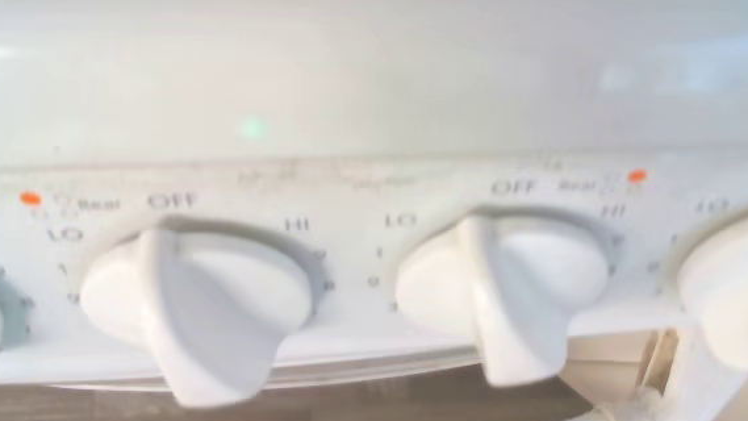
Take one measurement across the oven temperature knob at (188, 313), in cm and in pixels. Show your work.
Real span ≈ 3.0 cm
Edges: (152, 352), (256, 242)
Apparent span = √((256 − 152)² + (352 − 242)²) = 151 px
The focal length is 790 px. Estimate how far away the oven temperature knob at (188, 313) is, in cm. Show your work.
Distance from the camera = focal length × real span ÷ apparent span = 790 × 3.0 ÷ 151 = 15.7 cm
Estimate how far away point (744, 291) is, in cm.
18.8
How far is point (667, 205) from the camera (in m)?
0.176
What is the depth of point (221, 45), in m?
0.132
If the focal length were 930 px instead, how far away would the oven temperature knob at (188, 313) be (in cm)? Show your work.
Distance from the camera = focal length × real span ÷ apparent span = 930 × 3.0 ÷ 151 = 18.5 cm
